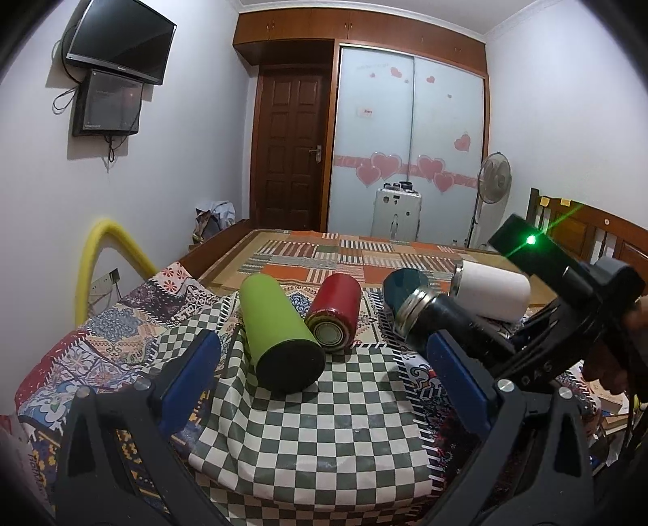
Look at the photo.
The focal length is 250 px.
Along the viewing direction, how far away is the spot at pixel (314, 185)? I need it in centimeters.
273.4 centimeters.
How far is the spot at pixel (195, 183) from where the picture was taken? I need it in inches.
67.1 inches, roughly.
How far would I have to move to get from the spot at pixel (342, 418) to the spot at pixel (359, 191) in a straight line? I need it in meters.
Roughly 2.145 meters.
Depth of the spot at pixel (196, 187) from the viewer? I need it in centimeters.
173.0 centimeters.
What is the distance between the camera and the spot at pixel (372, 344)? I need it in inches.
Its depth is about 11.5 inches.
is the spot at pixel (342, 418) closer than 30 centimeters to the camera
Yes
